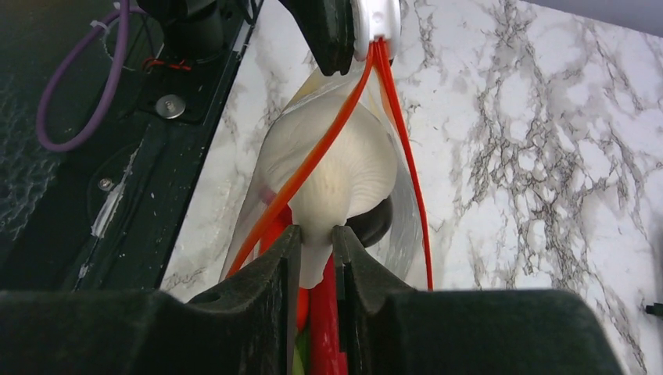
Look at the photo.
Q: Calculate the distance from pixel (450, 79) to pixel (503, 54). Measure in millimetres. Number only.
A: 102
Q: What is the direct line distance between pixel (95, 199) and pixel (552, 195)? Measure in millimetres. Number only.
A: 482
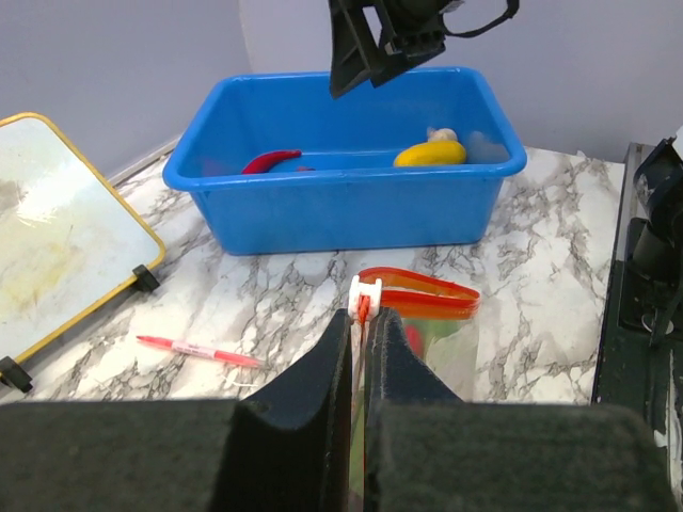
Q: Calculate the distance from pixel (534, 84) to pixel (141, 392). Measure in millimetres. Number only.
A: 708
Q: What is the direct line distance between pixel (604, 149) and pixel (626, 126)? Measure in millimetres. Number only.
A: 51
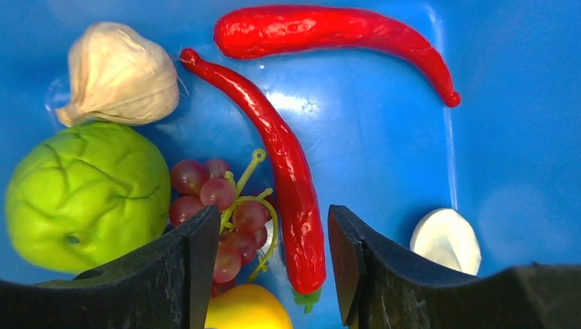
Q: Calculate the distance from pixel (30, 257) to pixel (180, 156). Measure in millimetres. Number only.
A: 86
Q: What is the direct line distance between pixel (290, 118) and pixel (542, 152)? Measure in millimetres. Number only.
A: 143
